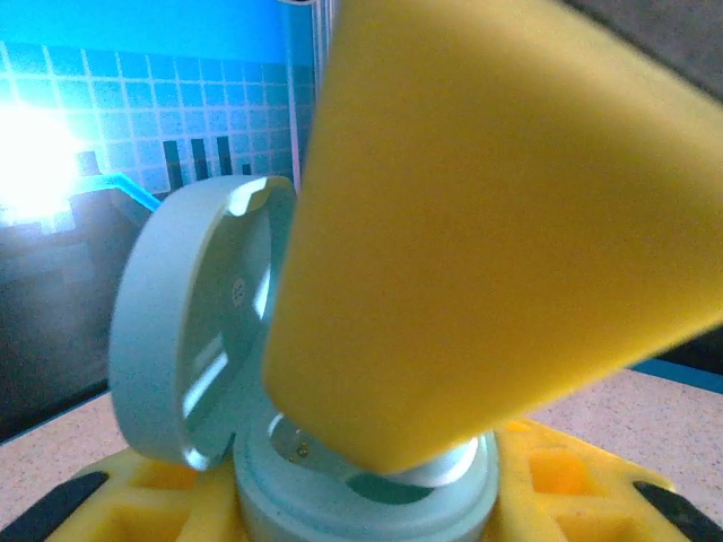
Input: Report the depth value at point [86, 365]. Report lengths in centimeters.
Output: That's 55.5 centimeters.
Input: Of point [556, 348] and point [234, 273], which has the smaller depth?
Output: Looks like point [556, 348].
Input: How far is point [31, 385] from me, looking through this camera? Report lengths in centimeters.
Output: Around 50.7 centimeters.
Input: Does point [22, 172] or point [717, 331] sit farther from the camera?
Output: Point [717, 331].
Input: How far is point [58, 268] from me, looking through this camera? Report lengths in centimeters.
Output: Roughly 50.9 centimeters from the viewpoint.
